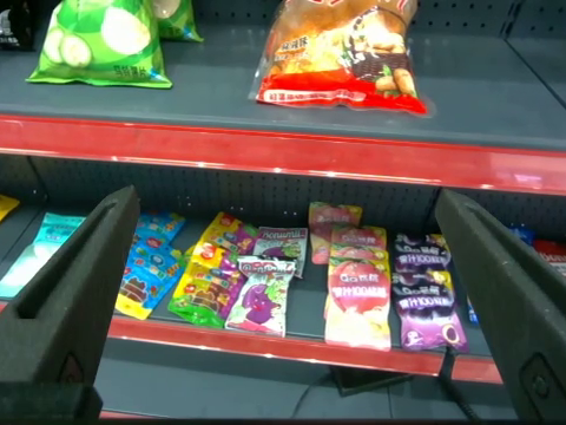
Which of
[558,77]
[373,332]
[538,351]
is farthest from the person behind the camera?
[373,332]

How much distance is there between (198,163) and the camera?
1.254 ft

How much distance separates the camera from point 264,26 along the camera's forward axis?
579 mm

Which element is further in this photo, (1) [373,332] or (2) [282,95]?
(1) [373,332]

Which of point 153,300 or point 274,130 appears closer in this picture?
point 274,130

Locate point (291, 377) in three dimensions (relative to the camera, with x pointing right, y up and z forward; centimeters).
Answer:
(2.4, -41.6, 97.0)

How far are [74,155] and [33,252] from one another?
1.518ft

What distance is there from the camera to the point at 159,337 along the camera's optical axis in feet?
2.163

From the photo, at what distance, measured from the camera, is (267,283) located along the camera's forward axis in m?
0.693

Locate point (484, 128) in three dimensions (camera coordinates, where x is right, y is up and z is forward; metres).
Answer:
(0.198, 0.083, 0.391)

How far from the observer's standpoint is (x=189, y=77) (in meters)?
0.454

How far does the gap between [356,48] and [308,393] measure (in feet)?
2.711

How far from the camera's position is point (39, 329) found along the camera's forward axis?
0.243 ft

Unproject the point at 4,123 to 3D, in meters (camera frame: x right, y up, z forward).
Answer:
(-0.289, 0.093, 0.388)

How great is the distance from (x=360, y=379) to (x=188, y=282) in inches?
21.39

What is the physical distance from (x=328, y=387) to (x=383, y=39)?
83.4cm

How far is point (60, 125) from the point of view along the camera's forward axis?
38.3cm

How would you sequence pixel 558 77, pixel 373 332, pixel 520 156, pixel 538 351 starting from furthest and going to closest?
pixel 373 332 > pixel 558 77 > pixel 520 156 > pixel 538 351

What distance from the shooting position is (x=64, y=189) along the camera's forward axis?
0.867 meters

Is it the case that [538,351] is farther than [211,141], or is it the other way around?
[211,141]

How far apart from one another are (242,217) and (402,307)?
0.373 meters

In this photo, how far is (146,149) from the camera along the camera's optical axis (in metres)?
0.382

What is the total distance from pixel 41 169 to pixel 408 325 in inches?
32.49
